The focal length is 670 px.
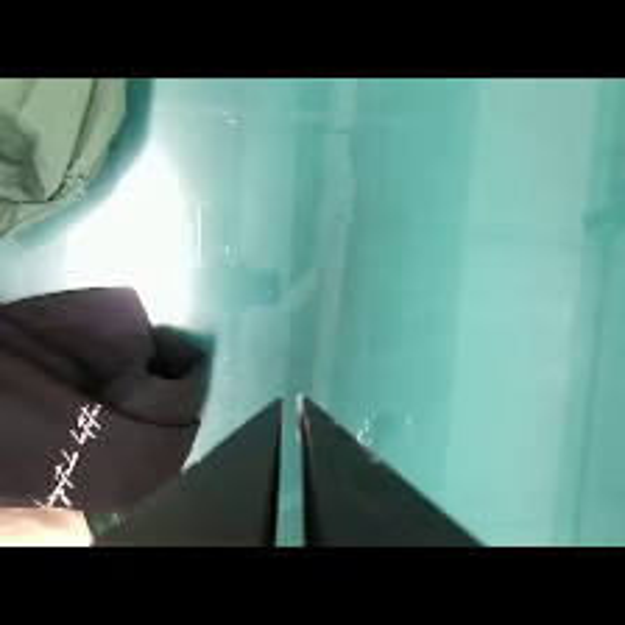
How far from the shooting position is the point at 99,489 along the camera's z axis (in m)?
0.422

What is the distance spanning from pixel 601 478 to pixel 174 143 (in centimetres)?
39.8

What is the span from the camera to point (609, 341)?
1.625 feet

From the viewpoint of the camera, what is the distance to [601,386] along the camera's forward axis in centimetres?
49.9

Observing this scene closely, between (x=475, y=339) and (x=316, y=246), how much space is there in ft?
0.441

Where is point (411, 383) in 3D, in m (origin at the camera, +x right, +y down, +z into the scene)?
(0.087, 0.044, 0.486)

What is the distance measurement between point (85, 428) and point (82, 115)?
0.181m

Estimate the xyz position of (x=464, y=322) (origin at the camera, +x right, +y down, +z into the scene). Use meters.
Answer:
(0.125, 0.000, 0.484)

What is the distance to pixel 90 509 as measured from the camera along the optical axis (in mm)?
431

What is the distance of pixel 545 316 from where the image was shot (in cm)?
48.9

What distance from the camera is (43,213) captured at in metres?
0.375

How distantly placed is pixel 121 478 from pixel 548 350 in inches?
12.35

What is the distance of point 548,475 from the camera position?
505 mm

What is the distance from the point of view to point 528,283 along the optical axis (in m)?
0.485

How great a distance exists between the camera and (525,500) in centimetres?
50.6

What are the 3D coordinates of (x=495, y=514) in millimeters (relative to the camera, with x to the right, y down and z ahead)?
(154, 145, 505)

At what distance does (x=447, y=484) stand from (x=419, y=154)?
24.1 cm

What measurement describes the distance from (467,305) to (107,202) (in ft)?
0.858
